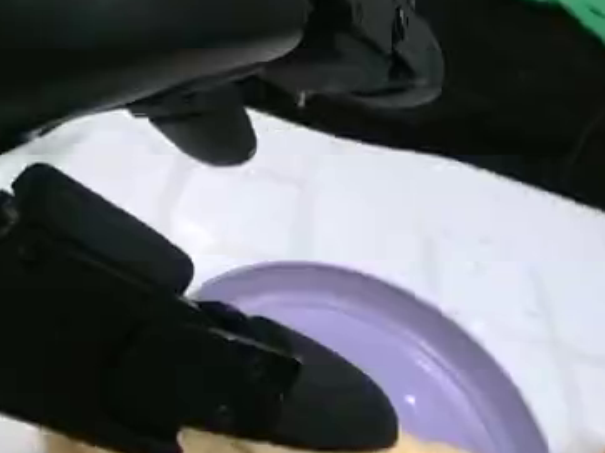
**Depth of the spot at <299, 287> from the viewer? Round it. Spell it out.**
thirty-six centimetres

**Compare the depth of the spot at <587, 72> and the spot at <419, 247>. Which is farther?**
the spot at <587, 72>

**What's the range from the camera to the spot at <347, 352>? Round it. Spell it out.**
thirty-four centimetres

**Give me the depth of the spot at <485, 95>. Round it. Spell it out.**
eighty-seven centimetres

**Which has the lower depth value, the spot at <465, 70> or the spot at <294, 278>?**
the spot at <294, 278>

